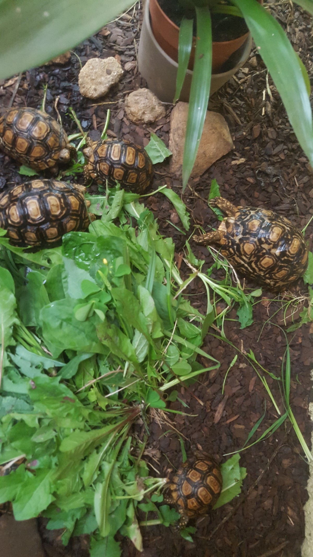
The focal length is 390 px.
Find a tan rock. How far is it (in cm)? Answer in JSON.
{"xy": [208, 140], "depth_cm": 55.4}
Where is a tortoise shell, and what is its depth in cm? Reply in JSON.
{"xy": [259, 245], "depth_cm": 56.1}
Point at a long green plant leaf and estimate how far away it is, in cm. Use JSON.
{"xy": [197, 92], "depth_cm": 39.5}
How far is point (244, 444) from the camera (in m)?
0.532
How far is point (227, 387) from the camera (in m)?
0.541
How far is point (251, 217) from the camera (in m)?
0.567
